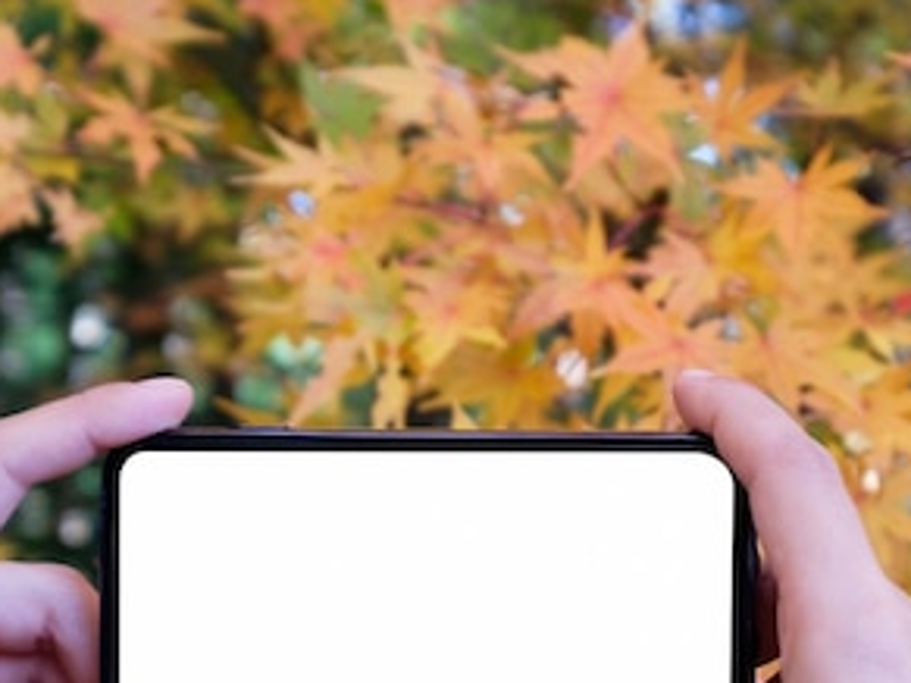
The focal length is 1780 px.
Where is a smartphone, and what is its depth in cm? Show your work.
Position in the image: (427, 599)
Edge pixels: (108, 587), (746, 606)
Span in pixels = sqrt((746 - 108)^2 + (606 - 587)^2) = 638 px
True span: about 14.9 cm
Distance = focal length * true span / span in pixels = 1780 * 14.9 / 638 = 41.6 cm
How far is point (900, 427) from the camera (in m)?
0.53
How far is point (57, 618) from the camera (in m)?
0.46
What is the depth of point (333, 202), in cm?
55.2
